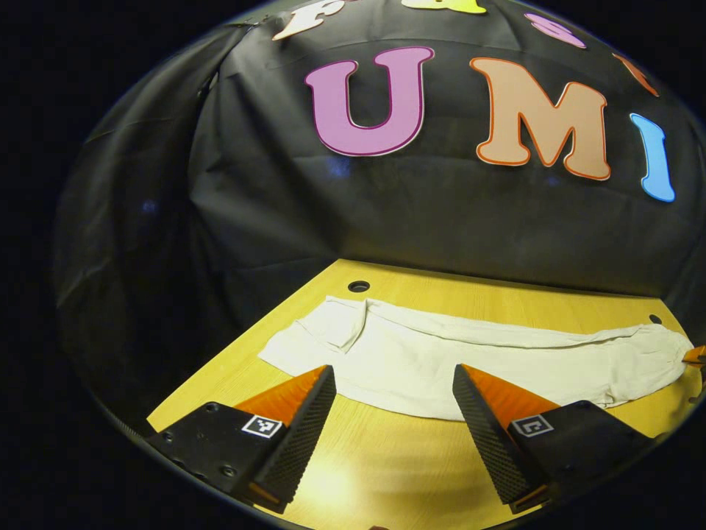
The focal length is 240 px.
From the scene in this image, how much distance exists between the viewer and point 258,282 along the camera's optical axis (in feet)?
2.40

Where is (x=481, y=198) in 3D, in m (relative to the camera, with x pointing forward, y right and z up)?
(0.408, 0.254, 0.158)

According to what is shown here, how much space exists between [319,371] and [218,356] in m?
0.38

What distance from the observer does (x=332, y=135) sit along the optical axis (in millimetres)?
457

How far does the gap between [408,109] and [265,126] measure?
37.4cm

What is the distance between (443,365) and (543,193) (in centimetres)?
41.9

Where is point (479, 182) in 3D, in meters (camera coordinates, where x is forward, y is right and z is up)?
(0.390, 0.242, 0.191)

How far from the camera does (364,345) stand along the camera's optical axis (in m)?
0.38

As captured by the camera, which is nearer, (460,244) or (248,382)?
(248,382)

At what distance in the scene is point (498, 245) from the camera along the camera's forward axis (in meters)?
0.45

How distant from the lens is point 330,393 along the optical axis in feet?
0.42

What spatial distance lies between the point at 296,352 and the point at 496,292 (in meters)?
0.46

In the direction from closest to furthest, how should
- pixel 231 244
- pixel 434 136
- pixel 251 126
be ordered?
pixel 434 136 → pixel 251 126 → pixel 231 244

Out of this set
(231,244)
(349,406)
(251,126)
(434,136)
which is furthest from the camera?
(231,244)

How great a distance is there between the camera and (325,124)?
1.465 ft

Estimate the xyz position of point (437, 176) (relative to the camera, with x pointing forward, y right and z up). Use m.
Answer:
(0.424, 0.165, 0.207)

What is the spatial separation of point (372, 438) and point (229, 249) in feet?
2.24

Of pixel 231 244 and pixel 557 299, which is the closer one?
pixel 557 299

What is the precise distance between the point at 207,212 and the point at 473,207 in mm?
727

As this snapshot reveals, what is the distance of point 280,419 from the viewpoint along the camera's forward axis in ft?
0.26

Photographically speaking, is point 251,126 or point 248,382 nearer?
point 248,382

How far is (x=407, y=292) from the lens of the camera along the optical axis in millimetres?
526

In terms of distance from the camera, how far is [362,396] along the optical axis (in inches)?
11.29
